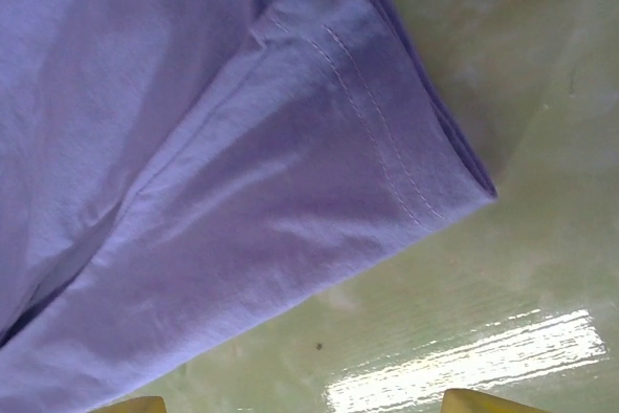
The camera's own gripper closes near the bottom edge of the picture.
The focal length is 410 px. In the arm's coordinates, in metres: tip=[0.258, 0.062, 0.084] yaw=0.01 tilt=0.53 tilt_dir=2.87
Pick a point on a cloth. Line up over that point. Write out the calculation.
Cloth: pixel (180, 167)
Going straight down, the gripper lands at: (397, 297)
Gap right in the image ≈ -0.092 m
Gap up in the image ≈ 0.048 m
Image right, in the arm's axes = (cos(yaw), sin(yaw)) = (cos(0.01), sin(0.01)) = (1.000, 0.010)
Image up, in the arm's axes = (-sin(yaw), cos(yaw)) = (-0.010, 1.000)
Move = gap right × image right + gap up × image up = -0.092 × (1.000, 0.010) + 0.048 × (-0.010, 1.000) = (-0.092, 0.047) m
Goal = tip + move = (0.258, 0.062) + (-0.092, 0.047) = (0.166, 0.109) m
Distance to move = √((-0.092)² + 0.047²) = 0.103 m
Lined up to begin with (within 0.02 m)? 0.103 ≥ 0.02, so no
